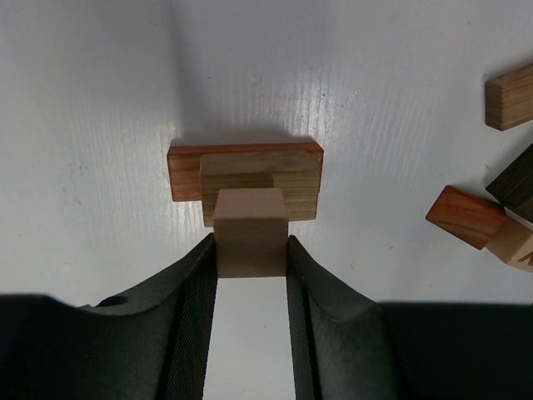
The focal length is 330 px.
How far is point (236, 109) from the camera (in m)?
0.185
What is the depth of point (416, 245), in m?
0.255
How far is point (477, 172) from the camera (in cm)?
23.0
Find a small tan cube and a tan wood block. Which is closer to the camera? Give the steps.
Small tan cube: pixel (251, 218), depth: about 12.9 cm
Tan wood block: pixel (511, 243), depth: about 23.6 cm
Comparison: 12.9 < 23.6
Answer: small tan cube
